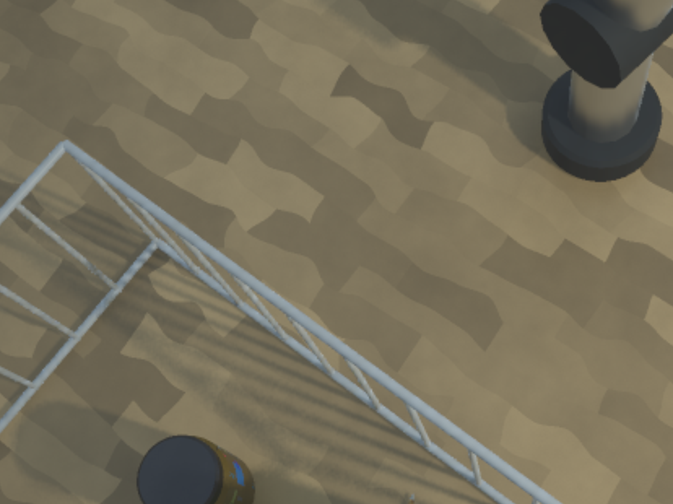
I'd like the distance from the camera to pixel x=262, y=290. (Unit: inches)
24.4 inches
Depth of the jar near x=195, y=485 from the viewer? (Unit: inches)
26.9 inches
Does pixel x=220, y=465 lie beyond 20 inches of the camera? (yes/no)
yes
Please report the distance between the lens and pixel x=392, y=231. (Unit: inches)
32.4 inches
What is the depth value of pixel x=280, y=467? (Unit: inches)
30.6 inches
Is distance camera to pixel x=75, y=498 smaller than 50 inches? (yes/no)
yes
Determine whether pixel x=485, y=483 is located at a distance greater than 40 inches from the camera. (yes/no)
no
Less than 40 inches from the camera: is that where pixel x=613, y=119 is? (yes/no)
yes
